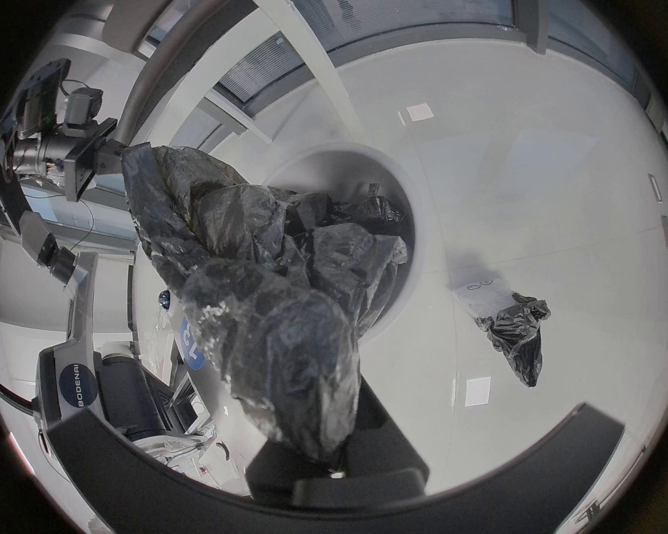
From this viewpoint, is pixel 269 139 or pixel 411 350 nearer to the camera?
pixel 411 350

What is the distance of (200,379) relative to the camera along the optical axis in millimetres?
224

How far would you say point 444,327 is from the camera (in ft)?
1.007

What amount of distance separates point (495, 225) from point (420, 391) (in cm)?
37.3

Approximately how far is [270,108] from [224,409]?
108.3 cm

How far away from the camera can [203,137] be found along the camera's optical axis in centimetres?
81.0

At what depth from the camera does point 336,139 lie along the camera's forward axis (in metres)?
0.474

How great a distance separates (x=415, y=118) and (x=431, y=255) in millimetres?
376

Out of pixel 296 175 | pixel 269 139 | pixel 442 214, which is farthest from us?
pixel 269 139

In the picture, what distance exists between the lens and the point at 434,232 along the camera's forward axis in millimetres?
338

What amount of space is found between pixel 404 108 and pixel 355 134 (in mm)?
302

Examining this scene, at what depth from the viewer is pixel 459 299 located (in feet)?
0.920

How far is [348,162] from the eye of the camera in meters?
0.175

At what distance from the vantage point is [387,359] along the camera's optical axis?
13.65 inches

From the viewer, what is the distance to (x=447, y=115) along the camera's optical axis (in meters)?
0.334

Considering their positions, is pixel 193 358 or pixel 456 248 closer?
pixel 193 358

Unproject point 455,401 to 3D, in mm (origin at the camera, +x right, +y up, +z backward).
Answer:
(250, -274, -270)

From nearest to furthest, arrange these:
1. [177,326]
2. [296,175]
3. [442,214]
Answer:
[296,175] → [177,326] → [442,214]

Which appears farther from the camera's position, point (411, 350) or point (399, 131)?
point (399, 131)

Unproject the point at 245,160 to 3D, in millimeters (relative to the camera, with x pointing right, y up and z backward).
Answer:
(-388, 469, -673)

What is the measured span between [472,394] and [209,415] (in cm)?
48.9

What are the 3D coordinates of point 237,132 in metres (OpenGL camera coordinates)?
(-0.488, 0.684, -0.722)

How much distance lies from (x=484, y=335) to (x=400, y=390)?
20.4 cm
